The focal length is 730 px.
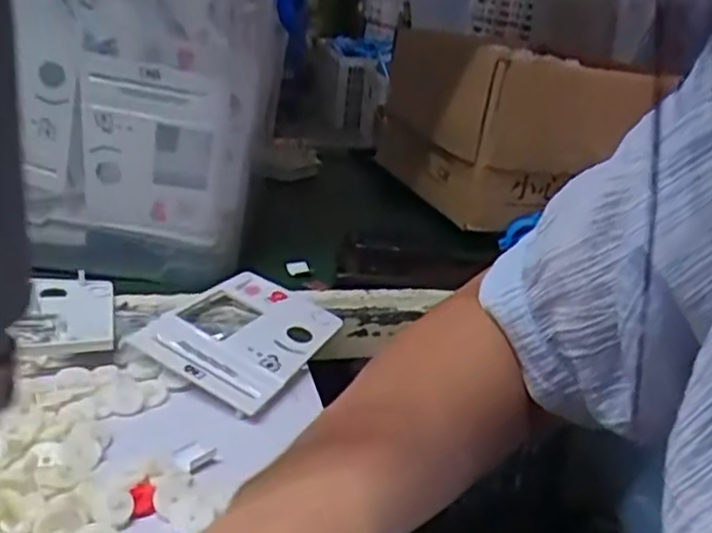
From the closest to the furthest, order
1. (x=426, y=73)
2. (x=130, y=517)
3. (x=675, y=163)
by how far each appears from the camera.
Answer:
(x=675, y=163) → (x=130, y=517) → (x=426, y=73)

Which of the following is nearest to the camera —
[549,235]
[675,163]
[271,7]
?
[675,163]

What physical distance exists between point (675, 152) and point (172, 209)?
0.474 meters

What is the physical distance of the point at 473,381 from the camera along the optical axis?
344 millimetres

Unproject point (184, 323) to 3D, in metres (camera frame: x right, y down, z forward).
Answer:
(-0.132, 0.044, 0.566)

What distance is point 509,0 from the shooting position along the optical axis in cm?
196.0

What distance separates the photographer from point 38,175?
637mm

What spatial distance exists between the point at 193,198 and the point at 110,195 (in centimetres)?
7.2

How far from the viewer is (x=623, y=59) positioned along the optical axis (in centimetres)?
140.6

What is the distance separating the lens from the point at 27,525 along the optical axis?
376 millimetres

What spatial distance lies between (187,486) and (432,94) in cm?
68.8

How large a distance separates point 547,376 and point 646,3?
1198 mm

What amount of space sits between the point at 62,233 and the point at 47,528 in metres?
0.350

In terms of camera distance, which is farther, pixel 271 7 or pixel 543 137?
pixel 543 137

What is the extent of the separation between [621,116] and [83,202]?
1.863 ft

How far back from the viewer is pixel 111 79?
621 mm

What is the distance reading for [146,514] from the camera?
0.408 metres

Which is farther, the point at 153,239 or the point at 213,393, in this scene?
the point at 153,239

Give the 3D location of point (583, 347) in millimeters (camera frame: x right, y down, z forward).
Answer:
(101, 36, 325)

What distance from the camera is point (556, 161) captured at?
792 mm

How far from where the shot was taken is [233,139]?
0.648 meters

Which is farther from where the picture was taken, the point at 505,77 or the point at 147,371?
the point at 505,77

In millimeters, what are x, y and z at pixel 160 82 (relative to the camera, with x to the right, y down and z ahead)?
(-158, -149, 595)
